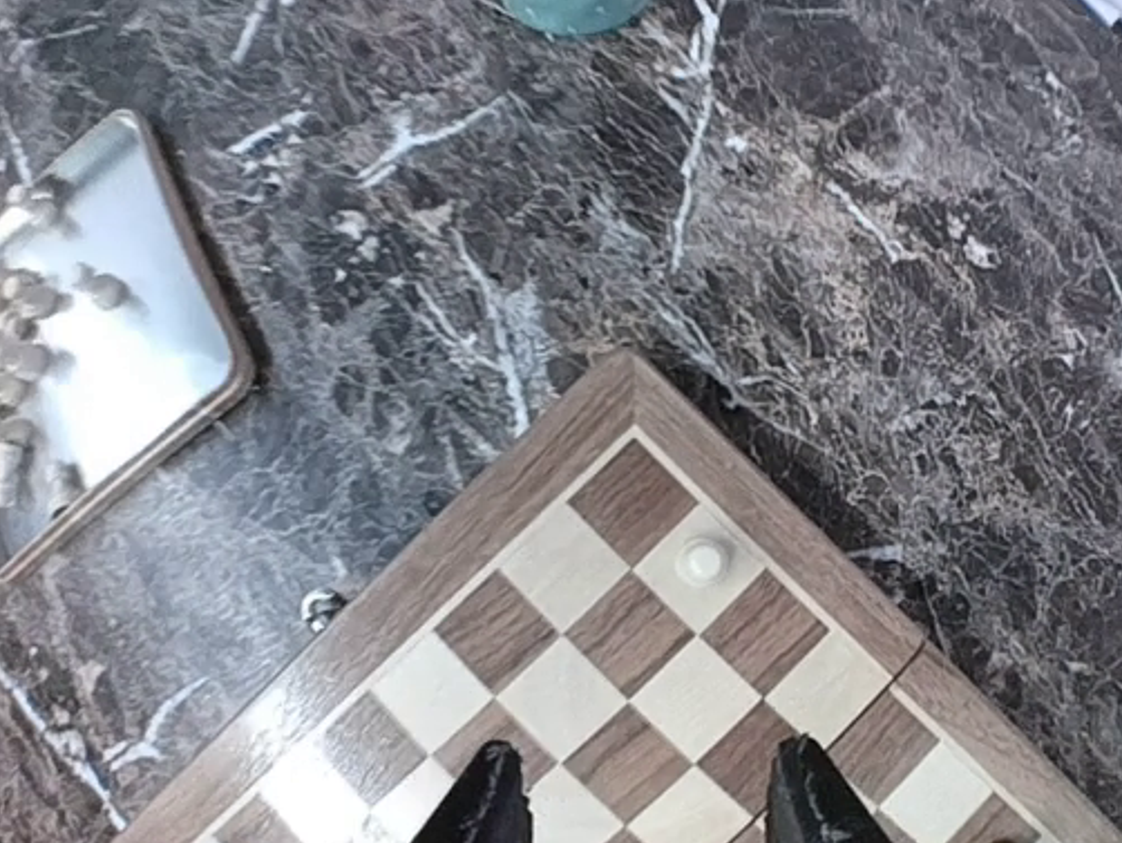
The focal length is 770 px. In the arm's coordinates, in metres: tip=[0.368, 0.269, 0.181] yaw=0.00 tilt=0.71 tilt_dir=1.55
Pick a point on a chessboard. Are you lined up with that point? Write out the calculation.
Chessboard: pixel (544, 620)
Going straight down, the gripper lands at: (641, 667)
Offset right in the image ≈ -0.031 m
Offset up in the image ≈ 0.015 m
Image right, in the arm's axes = (cos(yaw), sin(yaw)) = (cos(0.00), sin(0.00)) = (1.000, 0.000)
Image up, in the arm's axes = (-sin(yaw), cos(yaw)) = (0.000, 1.000)
Move = offset right × image right + offset up × image up = -0.031 × (1.000, 0.000) + 0.015 × (0.000, 1.000) = (-0.031, 0.015) m
New position = tip + move = (0.368, 0.269) + (-0.031, 0.015) = (0.337, 0.284) m
Distance to move = √((-0.031)² + 0.015²) = 0.034 m
Lined up (within 0.02 m)? 0.034 ≥ 0.02, so no
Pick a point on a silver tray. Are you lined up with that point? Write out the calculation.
Silver tray: pixel (146, 372)
Going straight down, the gripper lands at: (641, 667)
Offset right in the image ≈ -0.209 m
Offset up in the image ≈ 0.104 m
Image right, in the arm's axes = (cos(yaw), sin(yaw)) = (cos(0.00), sin(0.00)) = (1.000, 0.000)
Image up, in the arm's axes = (-sin(yaw), cos(yaw)) = (0.000, 1.000)
Move = offset right × image right + offset up × image up = -0.209 × (1.000, 0.000) + 0.104 × (0.000, 1.000) = (-0.209, 0.104) m
New position = tip + move = (0.368, 0.269) + (-0.209, 0.104) = (0.159, 0.373) m
Distance to move = √((-0.209)² + 0.104²) = 0.233 m
Lined up (within 0.02 m)? 0.233 ≥ 0.02, so no
